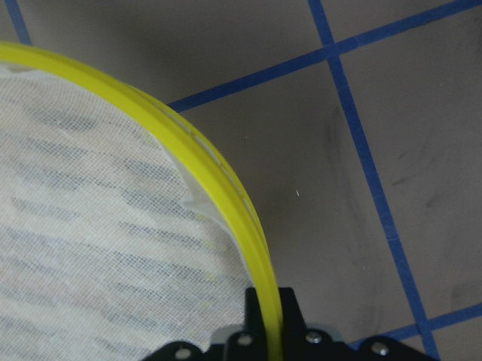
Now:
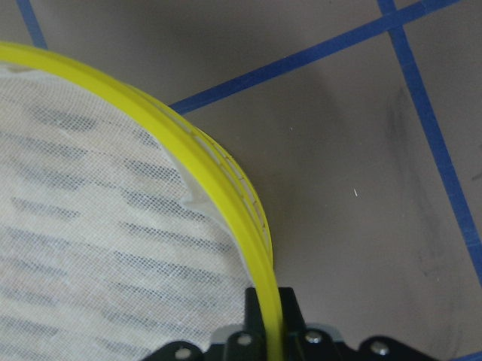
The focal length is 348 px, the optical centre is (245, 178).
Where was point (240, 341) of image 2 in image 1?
on the gripper
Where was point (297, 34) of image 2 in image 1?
[253, 59]
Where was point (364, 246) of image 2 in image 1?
[303, 238]
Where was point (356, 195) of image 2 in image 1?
[298, 195]
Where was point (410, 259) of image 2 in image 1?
[341, 250]
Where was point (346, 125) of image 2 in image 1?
[291, 136]
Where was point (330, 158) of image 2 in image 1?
[278, 163]
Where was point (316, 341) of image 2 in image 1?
on the gripper
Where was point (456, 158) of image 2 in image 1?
[379, 166]
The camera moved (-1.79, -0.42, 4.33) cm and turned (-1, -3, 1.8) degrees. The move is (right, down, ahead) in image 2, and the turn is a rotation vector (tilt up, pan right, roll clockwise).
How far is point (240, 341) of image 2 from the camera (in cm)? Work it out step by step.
Same point in image 1: it moves with the camera, so can't triangulate
Estimated depth ~ 11.1 cm
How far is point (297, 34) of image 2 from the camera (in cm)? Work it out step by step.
Same point in image 1: (253, 59)
Lens distortion: small
Corrected for the turn = (253, 59) rotated by (1, 3, -1.8) degrees = (267, 51)
Parallax in x = 267 - 297 = -30 px
Pixels from centre = 267 - 245 = 22 px
Depth = (focal length * move right - pixels from centre * move ahead) / parallax = (348 * (-1.79) - 22 * 4.33) / (-30) = (-622.92 - 95.26) / (-30) = -718.18 / (-30) = 23.9 cm
